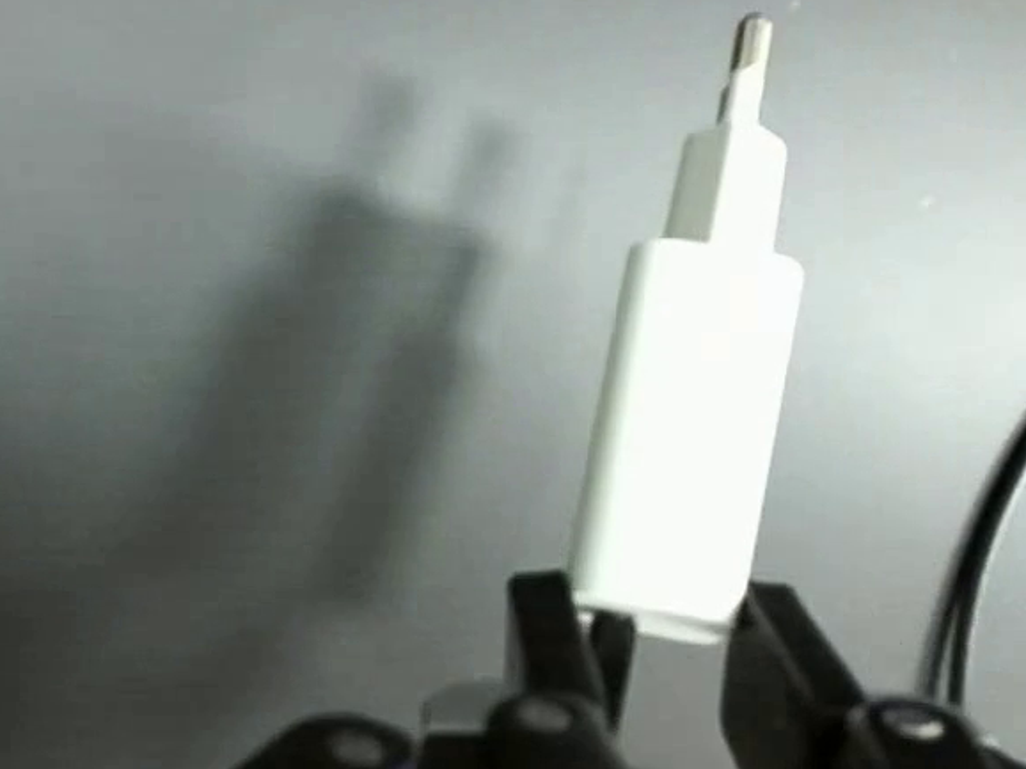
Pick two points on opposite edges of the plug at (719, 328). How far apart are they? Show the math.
Real size ≈ 2.4 cm
Edges: (618, 309), (792, 342)
Apparent size = √((792 − 618)² + (342 − 309)²) = 177 px
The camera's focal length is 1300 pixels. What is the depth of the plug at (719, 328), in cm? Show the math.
Depth = focal length × real size / apparent size = 1300 × 2.4 / 177 = 17.6 cm
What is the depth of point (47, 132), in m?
0.20
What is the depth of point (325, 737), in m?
0.12
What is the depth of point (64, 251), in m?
0.20
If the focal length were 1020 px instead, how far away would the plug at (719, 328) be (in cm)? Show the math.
Depth = focal length × real size / apparent size = 1020 × 2.4 / 177 = 13.8 cm
